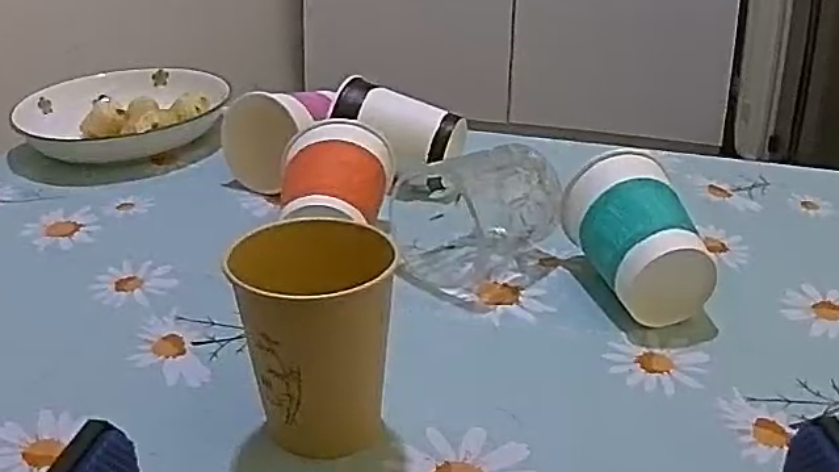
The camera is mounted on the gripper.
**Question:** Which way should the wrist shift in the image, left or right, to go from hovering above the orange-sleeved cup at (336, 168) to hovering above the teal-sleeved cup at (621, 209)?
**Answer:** right

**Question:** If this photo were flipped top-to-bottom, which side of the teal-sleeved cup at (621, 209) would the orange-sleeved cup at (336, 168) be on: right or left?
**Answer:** left

